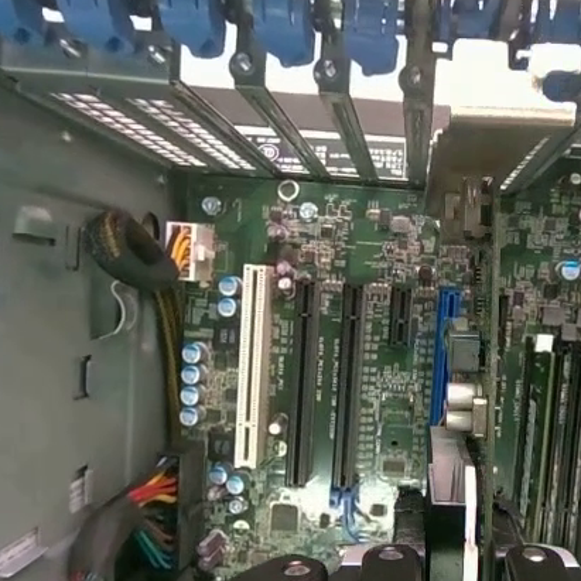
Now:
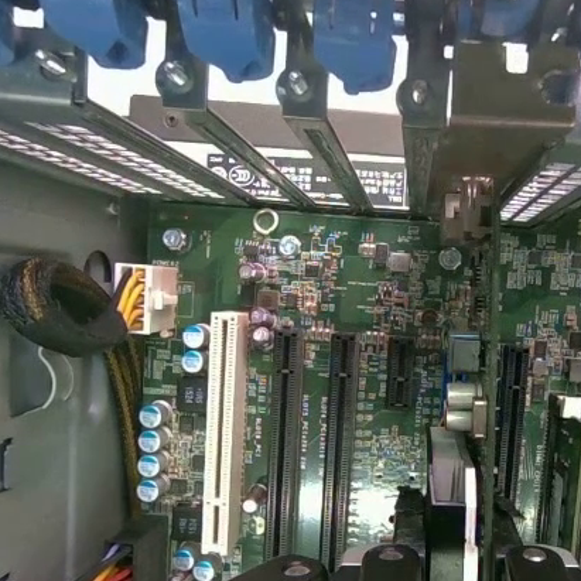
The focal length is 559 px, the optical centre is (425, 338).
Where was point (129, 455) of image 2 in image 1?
[171, 388]
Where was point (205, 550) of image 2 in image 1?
[238, 464]
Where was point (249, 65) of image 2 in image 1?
[297, 55]
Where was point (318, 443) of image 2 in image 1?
[331, 378]
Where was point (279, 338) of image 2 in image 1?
[299, 287]
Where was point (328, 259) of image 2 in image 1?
[340, 222]
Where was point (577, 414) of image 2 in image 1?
[548, 348]
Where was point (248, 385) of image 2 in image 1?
[272, 328]
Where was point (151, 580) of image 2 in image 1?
[192, 490]
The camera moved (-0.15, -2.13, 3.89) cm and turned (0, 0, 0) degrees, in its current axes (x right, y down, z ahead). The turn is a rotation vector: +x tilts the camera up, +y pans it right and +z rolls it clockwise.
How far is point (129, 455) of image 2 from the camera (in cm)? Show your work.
In image 1: (171, 388)
Lens distortion: small
With the camera's turn undone = (171, 388) rotated by (0, 0, 0) degrees = (171, 388)
Shift in y = 388 - 455 = -67 px
Pixels from centre = 388 - 338 = 50 px
Depth = (focal length * move down - pixels from centre * move ahead) / shift = (559 * (-2.13) - 50 * 3.89) / (-67) = (-1190.67 - 194.5) / (-67) = -1385.17 / (-67) = 20.7 cm
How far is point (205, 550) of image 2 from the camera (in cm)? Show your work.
In image 1: (238, 464)
Lens distortion: small
With the camera's turn undone = (238, 464) rotated by (0, 0, 0) degrees = (238, 464)
Shift in y = 464 - 550 = -86 px
Pixels from centre = 464 - 338 = 126 px
Depth = (focal length * move down - pixels from centre * move ahead) / shift = (559 * (-2.13) - 126 * 3.89) / (-86) = (-1190.67 - 490.14) / (-86) = -1680.81 / (-86) = 19.5 cm
